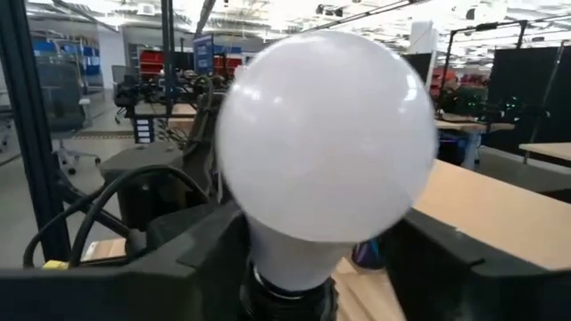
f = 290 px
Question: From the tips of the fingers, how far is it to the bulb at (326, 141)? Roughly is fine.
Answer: 5 cm.

